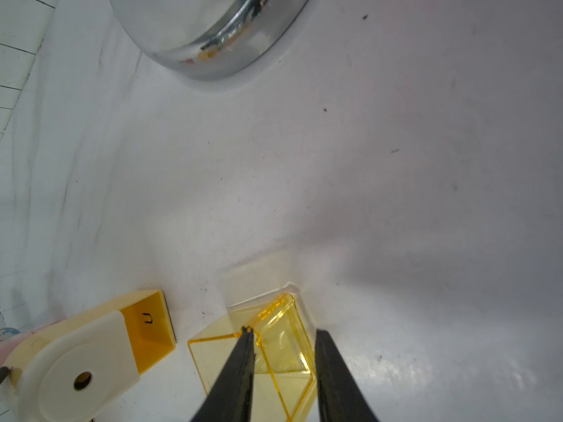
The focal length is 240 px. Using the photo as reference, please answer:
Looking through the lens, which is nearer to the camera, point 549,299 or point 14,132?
point 549,299

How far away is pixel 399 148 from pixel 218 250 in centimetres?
11.6

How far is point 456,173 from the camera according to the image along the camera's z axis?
85 mm

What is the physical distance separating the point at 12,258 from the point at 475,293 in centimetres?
62.5

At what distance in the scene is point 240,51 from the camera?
0.11 metres

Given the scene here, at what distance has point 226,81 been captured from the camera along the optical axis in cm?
13.1

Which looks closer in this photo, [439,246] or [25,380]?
[439,246]

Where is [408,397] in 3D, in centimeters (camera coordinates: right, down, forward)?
(5.7, 7.8, 10.5)

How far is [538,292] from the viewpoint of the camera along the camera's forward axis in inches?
3.09

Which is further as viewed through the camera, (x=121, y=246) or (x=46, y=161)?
(x=46, y=161)

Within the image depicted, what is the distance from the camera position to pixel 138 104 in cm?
17.6

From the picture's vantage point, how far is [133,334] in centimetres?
18.5

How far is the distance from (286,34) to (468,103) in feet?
0.26

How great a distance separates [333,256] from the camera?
11.4 centimetres

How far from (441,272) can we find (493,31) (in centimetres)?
7.8

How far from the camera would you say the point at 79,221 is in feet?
0.83

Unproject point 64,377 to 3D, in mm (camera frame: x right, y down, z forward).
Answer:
(-117, 84, 129)
